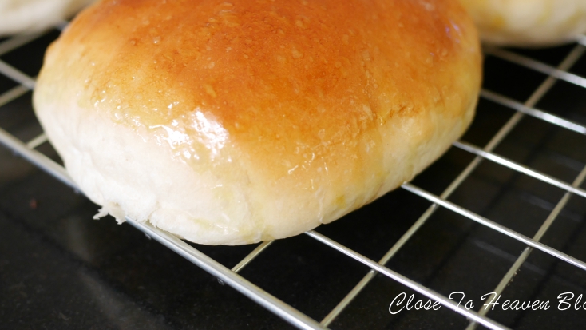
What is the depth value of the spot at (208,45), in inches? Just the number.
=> 8.3
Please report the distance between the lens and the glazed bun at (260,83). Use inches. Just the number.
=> 8.1
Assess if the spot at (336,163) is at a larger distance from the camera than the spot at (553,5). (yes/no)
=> no
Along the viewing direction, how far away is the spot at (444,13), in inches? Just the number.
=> 9.3
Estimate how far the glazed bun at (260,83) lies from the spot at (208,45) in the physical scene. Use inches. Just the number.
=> 0.6
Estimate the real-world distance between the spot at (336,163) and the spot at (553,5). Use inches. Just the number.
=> 3.6
